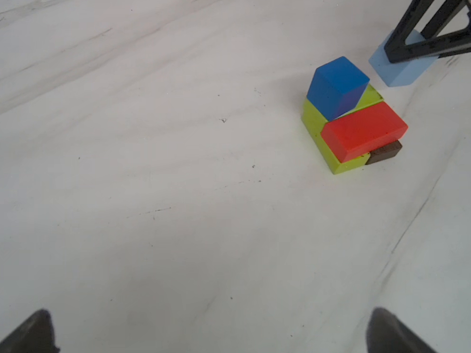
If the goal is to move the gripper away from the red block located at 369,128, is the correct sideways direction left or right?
Left

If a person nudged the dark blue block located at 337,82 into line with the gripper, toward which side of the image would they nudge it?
Left

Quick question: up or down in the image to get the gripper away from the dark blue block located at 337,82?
Down

